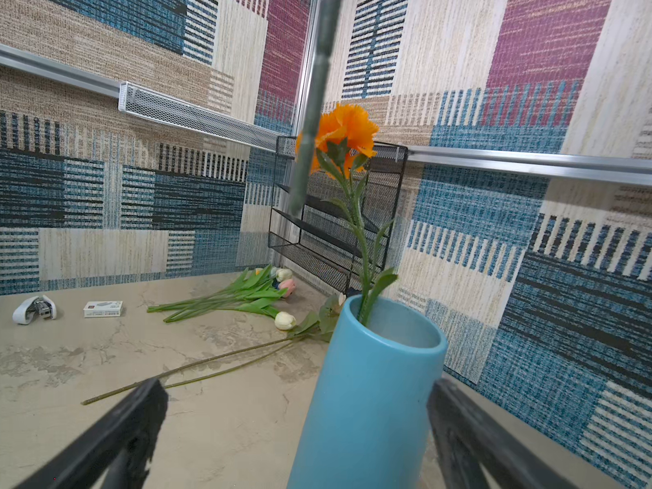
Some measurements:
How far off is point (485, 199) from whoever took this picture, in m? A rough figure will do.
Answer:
about 0.55 metres
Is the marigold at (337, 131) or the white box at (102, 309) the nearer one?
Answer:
the marigold
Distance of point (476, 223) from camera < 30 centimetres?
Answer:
no
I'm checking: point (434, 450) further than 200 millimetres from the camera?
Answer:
yes
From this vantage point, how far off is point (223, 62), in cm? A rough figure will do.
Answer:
about 68 centimetres
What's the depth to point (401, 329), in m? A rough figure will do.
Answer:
about 0.23 metres
